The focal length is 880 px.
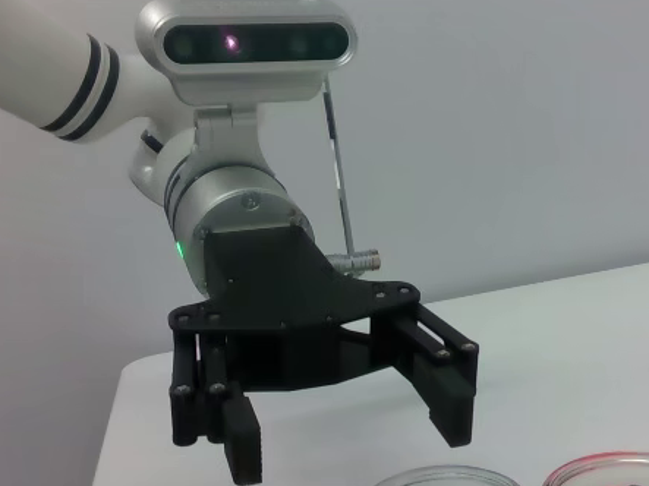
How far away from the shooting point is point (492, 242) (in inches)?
34.18

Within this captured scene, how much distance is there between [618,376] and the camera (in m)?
0.612

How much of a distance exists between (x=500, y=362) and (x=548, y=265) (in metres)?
0.232

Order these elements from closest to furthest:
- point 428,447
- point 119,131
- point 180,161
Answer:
point 180,161, point 428,447, point 119,131

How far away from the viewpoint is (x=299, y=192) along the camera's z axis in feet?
2.789

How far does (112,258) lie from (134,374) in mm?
116

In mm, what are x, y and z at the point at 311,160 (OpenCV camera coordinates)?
(-13, -79, 843)

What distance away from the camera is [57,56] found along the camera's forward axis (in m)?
0.486

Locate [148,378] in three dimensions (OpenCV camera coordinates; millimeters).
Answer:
(-150, 116, 772)

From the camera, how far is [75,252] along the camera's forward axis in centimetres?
83.0

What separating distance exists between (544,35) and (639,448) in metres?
0.448

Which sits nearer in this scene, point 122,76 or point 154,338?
point 122,76

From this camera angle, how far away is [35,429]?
0.866 m

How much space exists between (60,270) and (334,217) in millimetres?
256

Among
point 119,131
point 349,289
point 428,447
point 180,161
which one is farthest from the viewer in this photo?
point 119,131

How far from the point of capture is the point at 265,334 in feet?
1.144

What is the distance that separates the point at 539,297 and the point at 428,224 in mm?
128

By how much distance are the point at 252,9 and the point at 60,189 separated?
1.557 ft

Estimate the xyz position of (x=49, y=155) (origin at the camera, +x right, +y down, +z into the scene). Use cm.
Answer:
(-24.4, -7.8, 80.8)

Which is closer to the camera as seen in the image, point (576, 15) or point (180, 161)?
point (180, 161)

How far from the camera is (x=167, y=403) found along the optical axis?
70.5 centimetres

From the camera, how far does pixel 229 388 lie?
0.324m

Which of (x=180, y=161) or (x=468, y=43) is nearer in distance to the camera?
(x=180, y=161)
